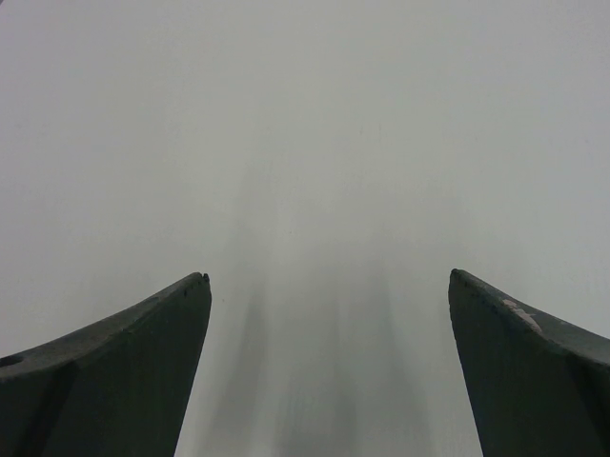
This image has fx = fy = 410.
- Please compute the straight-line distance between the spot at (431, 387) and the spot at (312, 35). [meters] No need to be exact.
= 0.25
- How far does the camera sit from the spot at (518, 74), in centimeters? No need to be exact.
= 27
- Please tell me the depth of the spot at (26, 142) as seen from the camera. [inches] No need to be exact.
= 10
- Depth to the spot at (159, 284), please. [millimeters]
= 217
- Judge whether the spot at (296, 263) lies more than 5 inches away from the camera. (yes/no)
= Yes
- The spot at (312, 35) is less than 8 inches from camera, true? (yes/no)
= No
